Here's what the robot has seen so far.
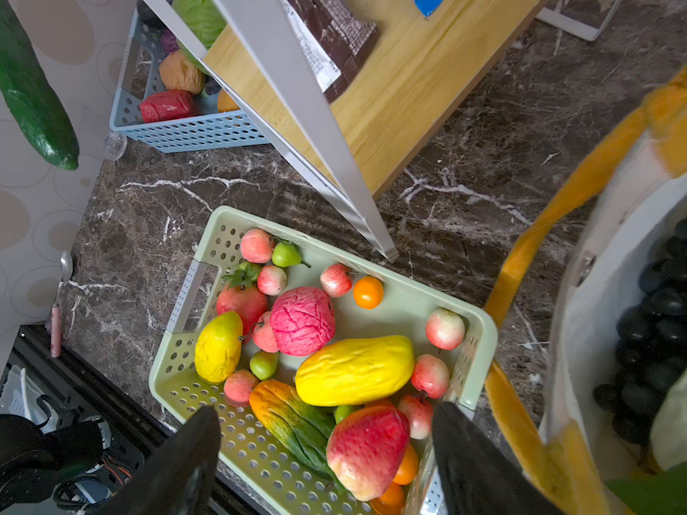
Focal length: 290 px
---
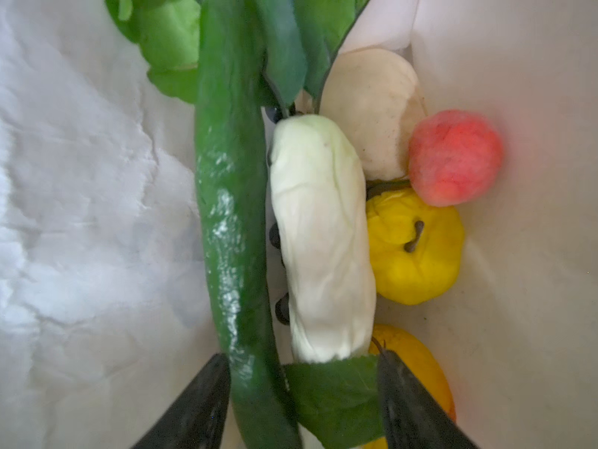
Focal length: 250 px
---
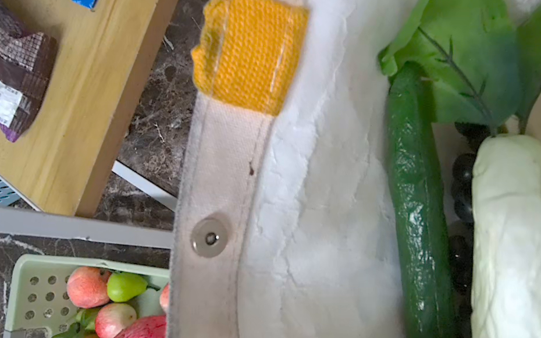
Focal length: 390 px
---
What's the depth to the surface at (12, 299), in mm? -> 378 millimeters.
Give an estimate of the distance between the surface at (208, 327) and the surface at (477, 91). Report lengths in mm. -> 153 millimeters.
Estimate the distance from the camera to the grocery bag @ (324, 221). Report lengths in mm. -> 185 millimeters.
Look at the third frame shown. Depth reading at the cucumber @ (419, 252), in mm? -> 195 millimeters.
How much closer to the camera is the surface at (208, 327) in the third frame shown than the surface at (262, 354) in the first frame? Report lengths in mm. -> 178 millimeters.
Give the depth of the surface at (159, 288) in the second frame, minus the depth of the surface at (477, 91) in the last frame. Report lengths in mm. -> -50 millimeters.
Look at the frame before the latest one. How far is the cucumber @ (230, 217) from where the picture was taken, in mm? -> 90 millimeters.
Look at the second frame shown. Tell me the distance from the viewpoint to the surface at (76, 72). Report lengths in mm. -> 81 millimeters.
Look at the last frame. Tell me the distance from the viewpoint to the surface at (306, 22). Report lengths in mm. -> 155 millimeters.
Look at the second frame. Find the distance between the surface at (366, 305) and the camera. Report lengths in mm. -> 106 millimeters.
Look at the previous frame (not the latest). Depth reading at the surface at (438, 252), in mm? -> 132 millimeters.
